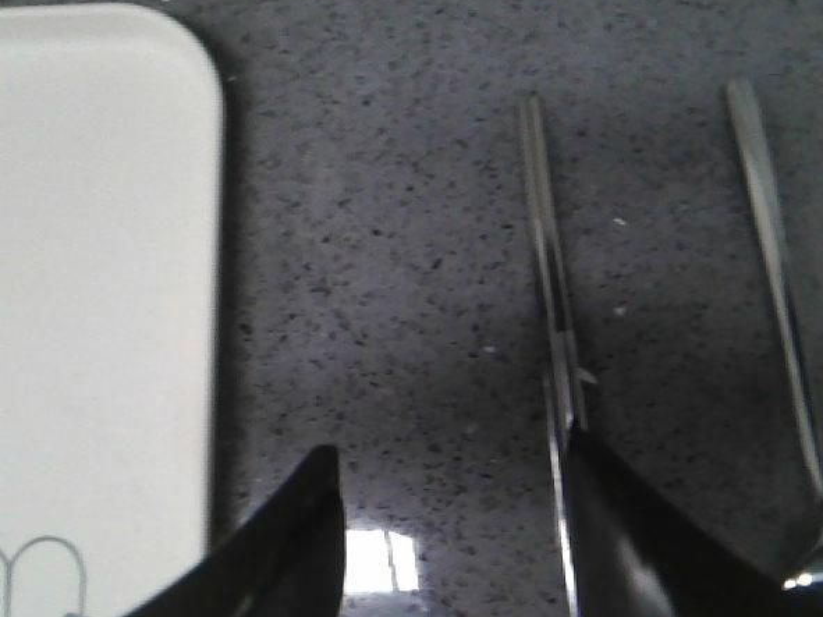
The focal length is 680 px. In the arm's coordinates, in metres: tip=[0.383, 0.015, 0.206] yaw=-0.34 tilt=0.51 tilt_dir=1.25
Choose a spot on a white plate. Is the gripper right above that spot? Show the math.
White plate: at (113, 102)
Going straight down, the gripper lands at: (460, 453)
Gap right in the picture ≈ -0.106 m
Gap up in the picture ≈ 0.112 m
Picture right, in the arm's axes = (cos(yaw), sin(yaw)) = (cos(-0.34), sin(-0.34)) = (0.943, -0.333)
Picture up, in the arm's axes = (-sin(yaw), cos(yaw)) = (0.333, 0.943)
Move = gap right × picture right + gap up × picture up = -0.106 × (0.943, -0.333) + 0.112 × (0.333, 0.943) = (-0.063, 0.141) m
Target = tip + move = (0.383, 0.015) + (-0.063, 0.141) = (0.320, 0.156) m
Distance to move = √((-0.063)² + 0.141²) = 0.154 m
Lined up (within 0.02 m)? 0.154 ≥ 0.02, so no
